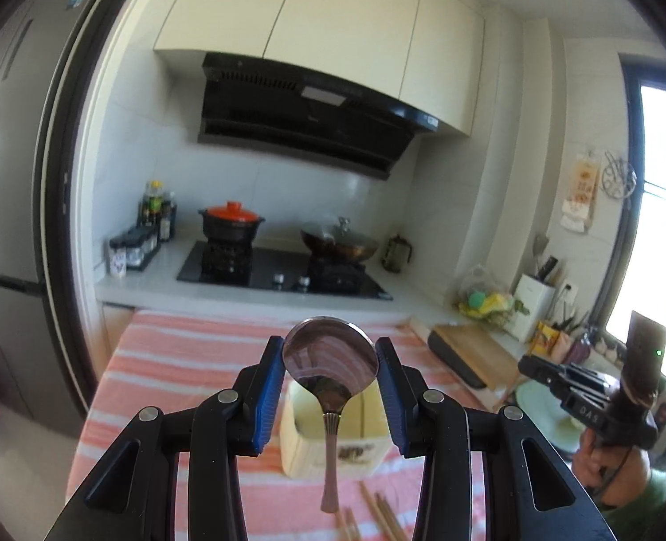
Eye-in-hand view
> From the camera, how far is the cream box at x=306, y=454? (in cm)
30.6 centimeters.
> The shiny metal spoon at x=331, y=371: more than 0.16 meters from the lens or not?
No.
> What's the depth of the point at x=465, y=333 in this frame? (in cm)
81.9 centimeters.
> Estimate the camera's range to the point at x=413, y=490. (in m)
0.339 meters.
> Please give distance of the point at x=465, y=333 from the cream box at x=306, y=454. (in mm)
701 millimeters.
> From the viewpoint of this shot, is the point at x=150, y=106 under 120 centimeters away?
Yes.
